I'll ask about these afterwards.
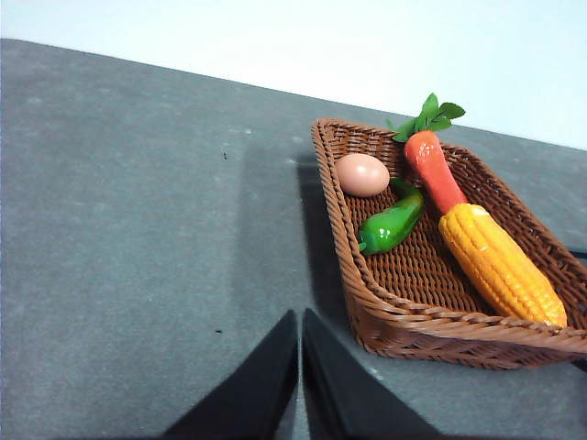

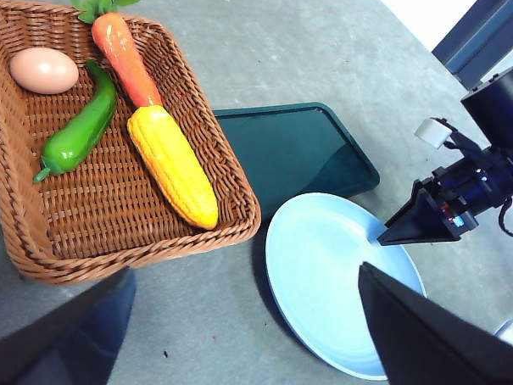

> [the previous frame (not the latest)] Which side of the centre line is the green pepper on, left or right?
Right
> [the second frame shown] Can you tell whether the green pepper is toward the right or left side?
Left
